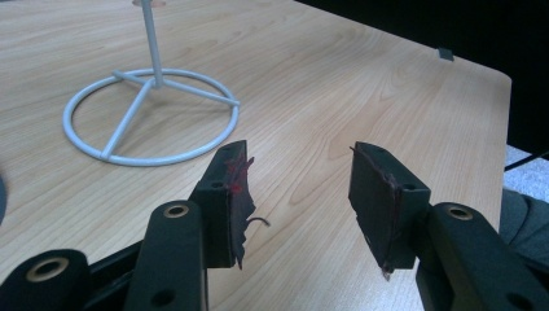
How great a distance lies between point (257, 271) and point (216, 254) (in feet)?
0.270

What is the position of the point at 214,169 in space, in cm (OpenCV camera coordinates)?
(-1.8, 0.4, 8.6)

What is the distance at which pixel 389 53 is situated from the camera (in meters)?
0.420

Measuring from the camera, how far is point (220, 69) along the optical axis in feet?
1.029

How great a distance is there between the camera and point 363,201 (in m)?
0.097

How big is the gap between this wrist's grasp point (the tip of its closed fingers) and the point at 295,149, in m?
0.119

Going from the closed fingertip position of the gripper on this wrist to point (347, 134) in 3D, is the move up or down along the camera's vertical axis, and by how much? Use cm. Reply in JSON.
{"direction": "up", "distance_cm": 2.7}

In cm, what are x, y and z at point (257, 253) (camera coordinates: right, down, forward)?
(-1.0, 5.6, 16.1)

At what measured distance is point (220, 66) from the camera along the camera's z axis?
31.7 cm

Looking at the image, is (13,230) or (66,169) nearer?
(13,230)

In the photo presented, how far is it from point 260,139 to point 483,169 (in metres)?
0.198

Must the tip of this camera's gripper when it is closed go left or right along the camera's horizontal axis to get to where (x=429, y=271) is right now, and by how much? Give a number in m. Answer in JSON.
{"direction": "right", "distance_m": 0.030}

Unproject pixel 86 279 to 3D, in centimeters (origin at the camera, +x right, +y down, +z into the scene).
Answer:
(-3.8, 2.5, 5.6)

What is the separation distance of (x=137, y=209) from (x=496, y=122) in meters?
0.366

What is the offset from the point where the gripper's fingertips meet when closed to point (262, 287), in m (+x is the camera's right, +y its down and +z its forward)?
(-0.016, 0.061, 0.034)

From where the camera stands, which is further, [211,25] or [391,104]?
[211,25]

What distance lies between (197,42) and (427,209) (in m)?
0.354

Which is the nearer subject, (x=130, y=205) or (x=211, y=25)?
(x=130, y=205)

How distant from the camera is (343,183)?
0.692 ft

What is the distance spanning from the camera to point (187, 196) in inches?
7.20

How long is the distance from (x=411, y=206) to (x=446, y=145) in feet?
0.751

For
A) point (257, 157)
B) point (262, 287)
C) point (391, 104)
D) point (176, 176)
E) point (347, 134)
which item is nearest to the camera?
point (262, 287)

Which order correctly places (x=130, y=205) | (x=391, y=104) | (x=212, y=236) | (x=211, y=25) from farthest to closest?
(x=211, y=25) > (x=391, y=104) > (x=130, y=205) > (x=212, y=236)

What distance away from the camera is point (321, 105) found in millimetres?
287

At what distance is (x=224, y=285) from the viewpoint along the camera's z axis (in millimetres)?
145

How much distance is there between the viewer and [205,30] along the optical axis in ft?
1.272

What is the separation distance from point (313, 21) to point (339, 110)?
275mm
